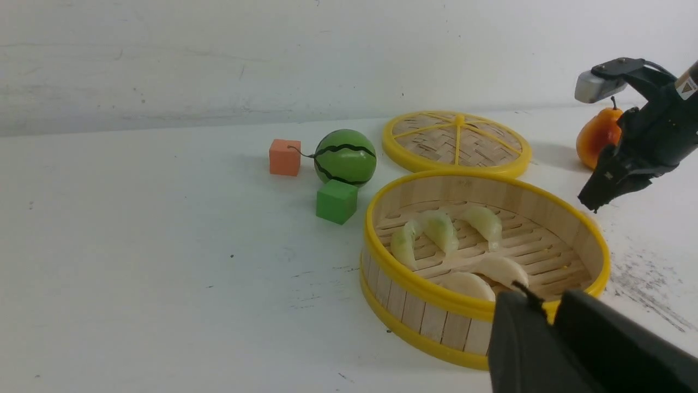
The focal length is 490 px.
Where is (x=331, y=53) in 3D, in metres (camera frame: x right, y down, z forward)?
(-0.032, -0.230, 0.758)

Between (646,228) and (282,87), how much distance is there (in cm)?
53.6

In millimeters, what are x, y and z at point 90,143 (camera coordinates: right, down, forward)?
(-359, -81, 680)

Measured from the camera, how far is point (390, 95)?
2.727 feet

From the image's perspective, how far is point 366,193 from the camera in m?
0.617

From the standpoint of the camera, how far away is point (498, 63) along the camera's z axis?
858mm

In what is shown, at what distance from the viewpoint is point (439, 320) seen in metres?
0.385

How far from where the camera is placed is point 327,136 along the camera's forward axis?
0.592m

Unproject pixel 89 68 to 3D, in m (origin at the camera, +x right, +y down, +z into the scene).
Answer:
(-0.353, -0.180, 0.666)

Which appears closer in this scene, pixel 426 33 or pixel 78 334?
pixel 78 334

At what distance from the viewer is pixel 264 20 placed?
0.700 m

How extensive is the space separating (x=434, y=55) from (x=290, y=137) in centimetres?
27.7

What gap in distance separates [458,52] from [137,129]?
52.2 cm

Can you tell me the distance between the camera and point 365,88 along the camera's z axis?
0.809m

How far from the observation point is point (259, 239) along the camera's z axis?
519 mm

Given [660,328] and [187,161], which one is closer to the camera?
[660,328]

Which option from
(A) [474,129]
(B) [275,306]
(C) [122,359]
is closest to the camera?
(C) [122,359]

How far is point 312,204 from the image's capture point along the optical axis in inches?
23.04

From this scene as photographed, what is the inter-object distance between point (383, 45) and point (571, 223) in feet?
1.400

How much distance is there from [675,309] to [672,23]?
689mm

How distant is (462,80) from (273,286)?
1.834 ft

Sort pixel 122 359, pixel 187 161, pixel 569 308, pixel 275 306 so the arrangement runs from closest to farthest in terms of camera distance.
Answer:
pixel 569 308, pixel 122 359, pixel 275 306, pixel 187 161
